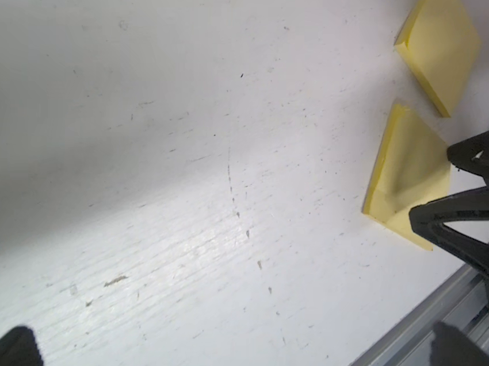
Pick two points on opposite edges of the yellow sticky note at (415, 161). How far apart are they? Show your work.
Physical span ≈ 7.8 cm
Opposite edges: (396, 232), (426, 124)
Span in pixels = sqrt((426 - 396)^2 + (232 - 124)^2) = 112 px
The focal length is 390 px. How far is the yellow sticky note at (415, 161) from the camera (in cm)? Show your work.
Distance from the camera = focal length * physical span / span in pixels = 390 * 7.8 / 112 = 27.2 cm
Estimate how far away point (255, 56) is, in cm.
21.3
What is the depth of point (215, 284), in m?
0.198
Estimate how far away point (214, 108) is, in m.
0.200
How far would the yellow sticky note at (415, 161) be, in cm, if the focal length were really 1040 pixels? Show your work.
Distance from the camera = focal length * physical span / span in pixels = 1040 * 7.8 / 112 = 72.4 cm
